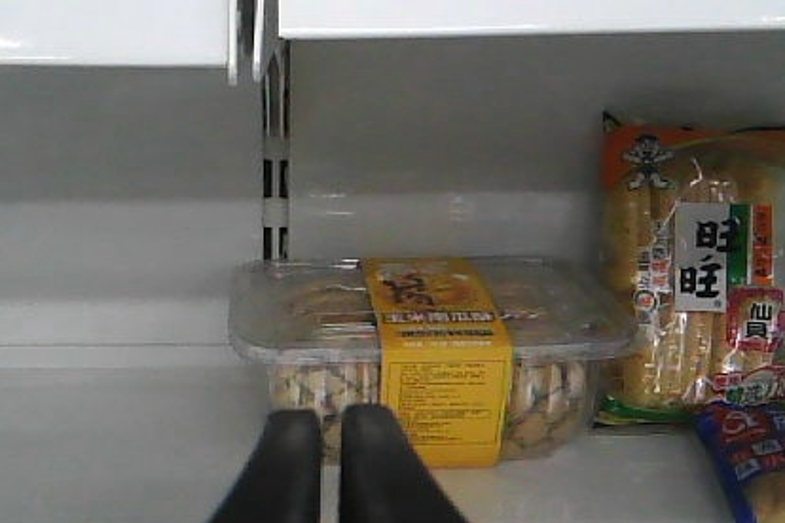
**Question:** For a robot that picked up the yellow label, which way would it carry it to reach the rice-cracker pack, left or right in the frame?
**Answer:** right

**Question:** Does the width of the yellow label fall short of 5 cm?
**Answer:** Nope.

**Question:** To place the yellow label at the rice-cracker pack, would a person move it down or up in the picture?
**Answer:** up

